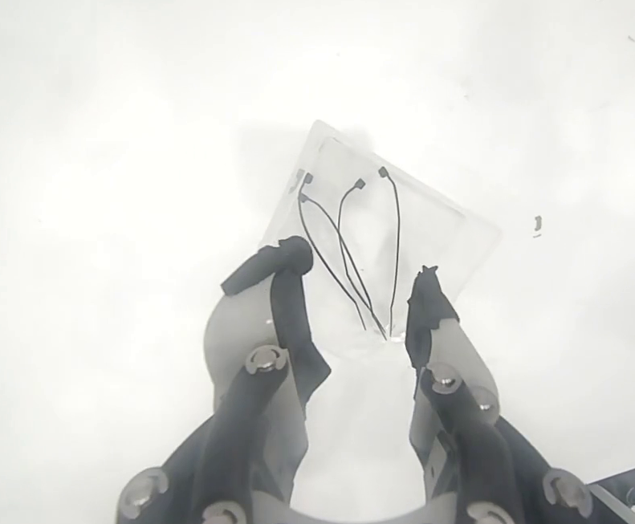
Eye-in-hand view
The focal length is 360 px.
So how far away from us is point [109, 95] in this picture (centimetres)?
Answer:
About 19.5 centimetres.
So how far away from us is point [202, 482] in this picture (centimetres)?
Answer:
About 6.9 centimetres.
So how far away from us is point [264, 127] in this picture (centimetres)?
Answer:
About 19.0 centimetres.
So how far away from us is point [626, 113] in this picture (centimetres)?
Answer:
About 16.8 centimetres.
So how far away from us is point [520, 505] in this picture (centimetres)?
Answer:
About 5.9 centimetres.
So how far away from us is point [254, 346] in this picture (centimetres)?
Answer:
About 9.6 centimetres.
